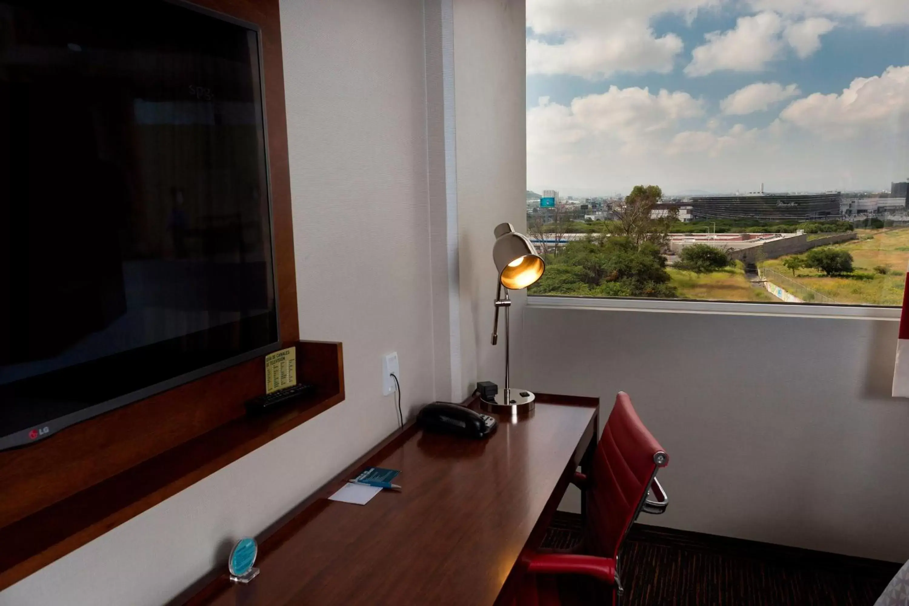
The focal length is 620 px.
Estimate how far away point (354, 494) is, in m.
1.47
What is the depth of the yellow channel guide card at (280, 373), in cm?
122.9
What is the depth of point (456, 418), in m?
1.84
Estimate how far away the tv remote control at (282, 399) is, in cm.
114.3
